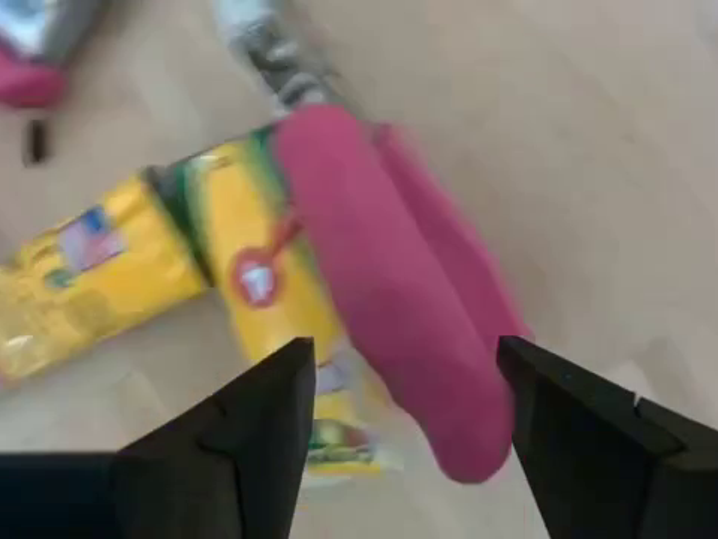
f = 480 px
**From the yellow box near x=72, y=285, how far is the pink handles near x=453, y=419? Report lengths in millimetres. Leave out the unit.**
102

**Could you check which is nearer to the camera, the pink handles or the yellow box?**
pink handles

**How much length does the pink handles have? Report lengths in millimetres. Leave out the unit.**
78

